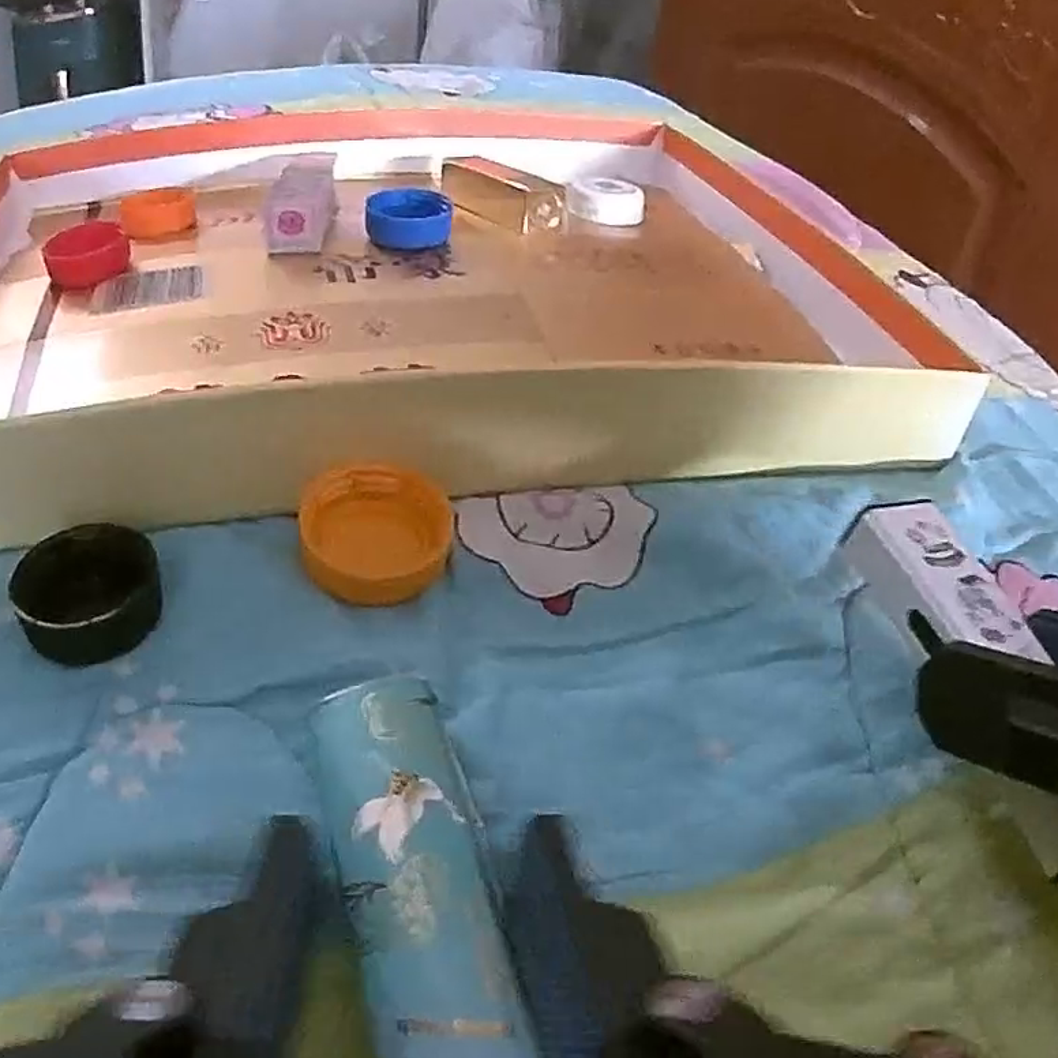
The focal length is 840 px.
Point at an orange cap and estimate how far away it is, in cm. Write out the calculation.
Position in the image: (376, 532)
Edges: (299, 534), (453, 534)
Size in the image = 453 - 299 = 154 px
Physical size ≈ 3.1 cm
Distance = focal length * physical size / size in the image = 840 * 3.1 / 154 = 16.9 cm
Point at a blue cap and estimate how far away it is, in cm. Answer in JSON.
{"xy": [406, 218], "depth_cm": 27.4}
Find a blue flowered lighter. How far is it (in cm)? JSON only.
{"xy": [431, 900], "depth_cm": 11.4}
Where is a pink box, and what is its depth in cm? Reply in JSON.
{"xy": [297, 207], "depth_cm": 25.1}
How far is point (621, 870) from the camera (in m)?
0.128
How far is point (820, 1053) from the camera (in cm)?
7.0
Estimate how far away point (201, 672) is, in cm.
15.1
